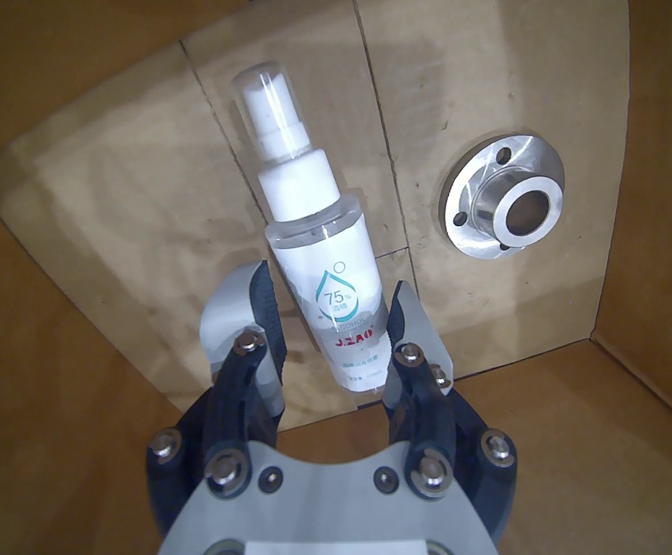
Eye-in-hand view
Operator: The metal flange at (501, 202) — depth? Measure in m.
Robot: 0.125
Operator: Next: the spot at pixel (243, 383) or the spot at pixel (103, 507), which is closer to the camera?
Robot: spot at pixel (243, 383)
Operator: Could you work out the distance between the spray bottle at (314, 223) and the metal flange at (501, 202)? Measure in m.
Robot: 0.088
Operator: What distance is there between the spot at pixel (239, 338) and the spot at pixel (74, 454)? Measure in m.
Robot: 0.100
Operator: In the actual world, the spot at pixel (243, 383) is how far from the spot at pixel (216, 222)? Measure in m.
Robot: 0.092
Operator: Who's closer to the camera, the spray bottle at (314, 223) or the spot at pixel (216, 222)?
Robot: spray bottle at (314, 223)
Operator: Estimate how far from the lens the spot at pixel (74, 454) is. Measure in m.
Robot: 0.105
Operator: I'd like to know the distance between the spot at pixel (318, 92) and the spot at pixel (102, 109). Measure in m.
Robot: 0.097
